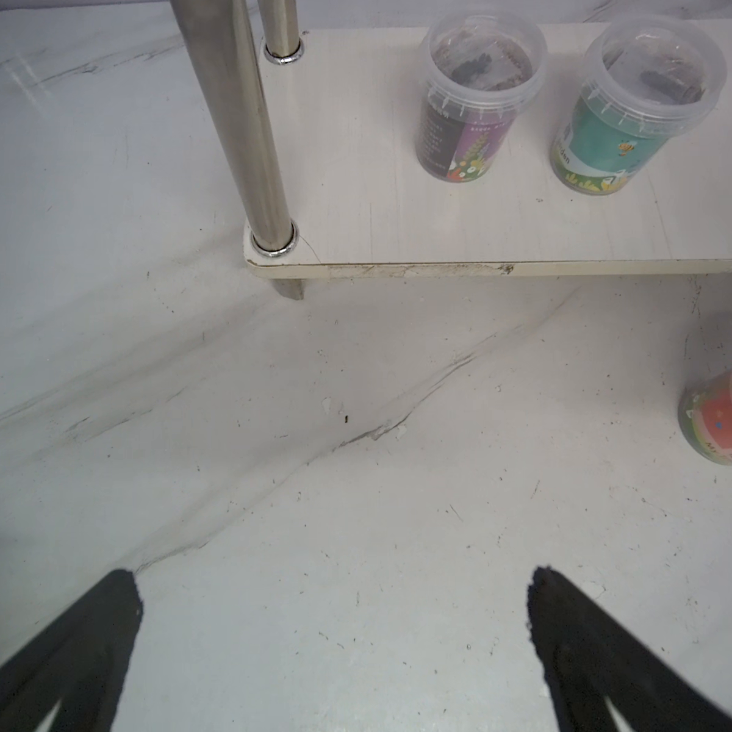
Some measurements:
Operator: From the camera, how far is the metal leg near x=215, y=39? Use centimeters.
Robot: 14.2 cm
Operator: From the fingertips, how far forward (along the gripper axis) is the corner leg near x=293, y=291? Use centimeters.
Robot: 24.3 cm
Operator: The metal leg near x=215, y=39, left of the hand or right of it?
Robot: left
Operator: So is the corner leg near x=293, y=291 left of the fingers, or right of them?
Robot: left
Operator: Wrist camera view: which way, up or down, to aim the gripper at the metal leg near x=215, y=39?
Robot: up
